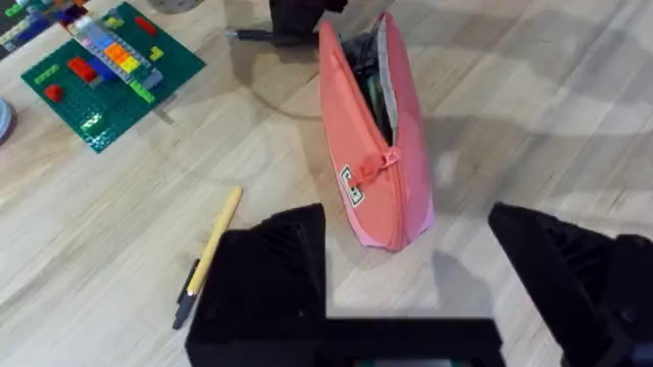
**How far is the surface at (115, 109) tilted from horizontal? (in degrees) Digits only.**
3

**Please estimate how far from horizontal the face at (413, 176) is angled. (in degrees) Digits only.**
56

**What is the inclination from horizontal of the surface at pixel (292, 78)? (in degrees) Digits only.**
0

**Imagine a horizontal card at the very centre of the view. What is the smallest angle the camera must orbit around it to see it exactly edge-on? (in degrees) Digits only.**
67

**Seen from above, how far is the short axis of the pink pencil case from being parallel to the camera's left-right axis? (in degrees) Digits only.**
7

